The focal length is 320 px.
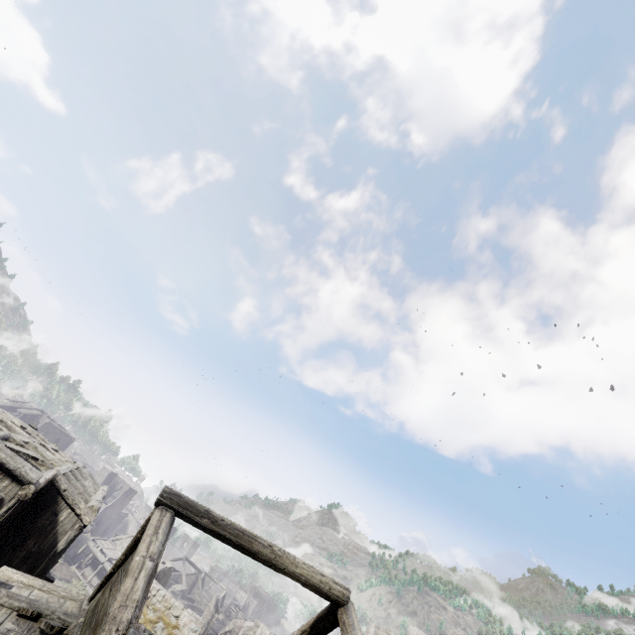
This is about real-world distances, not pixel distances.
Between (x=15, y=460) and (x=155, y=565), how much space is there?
895cm

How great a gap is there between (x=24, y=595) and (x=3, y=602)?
96 cm

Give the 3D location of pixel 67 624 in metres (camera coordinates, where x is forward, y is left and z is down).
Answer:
(7.10, 5.58, 6.87)

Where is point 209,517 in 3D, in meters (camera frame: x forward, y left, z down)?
(7.18, 2.43, 4.52)

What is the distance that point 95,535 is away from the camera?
55.8 m

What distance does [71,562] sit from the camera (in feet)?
123

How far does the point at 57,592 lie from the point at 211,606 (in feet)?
104

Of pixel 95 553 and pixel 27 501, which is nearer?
pixel 27 501

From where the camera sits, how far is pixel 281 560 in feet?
24.0

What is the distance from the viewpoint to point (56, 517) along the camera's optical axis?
12328 millimetres

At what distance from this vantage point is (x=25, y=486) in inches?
414

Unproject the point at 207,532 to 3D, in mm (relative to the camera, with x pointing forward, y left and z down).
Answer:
(7113, 2456, 4813)

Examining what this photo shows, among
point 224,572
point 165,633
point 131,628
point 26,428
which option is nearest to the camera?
point 131,628

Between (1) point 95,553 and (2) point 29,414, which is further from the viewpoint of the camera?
(2) point 29,414

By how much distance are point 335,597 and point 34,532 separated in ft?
39.3

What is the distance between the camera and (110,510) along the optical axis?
5641 cm

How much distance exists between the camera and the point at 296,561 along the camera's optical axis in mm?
7465

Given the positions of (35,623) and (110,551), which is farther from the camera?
(110,551)

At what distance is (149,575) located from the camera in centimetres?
525

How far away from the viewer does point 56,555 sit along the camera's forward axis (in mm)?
11922

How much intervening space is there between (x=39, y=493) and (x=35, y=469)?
2.31m

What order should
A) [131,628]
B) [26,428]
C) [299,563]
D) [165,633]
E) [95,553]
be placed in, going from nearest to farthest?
1. [131,628]
2. [299,563]
3. [26,428]
4. [165,633]
5. [95,553]

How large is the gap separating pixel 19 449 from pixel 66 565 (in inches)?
1518
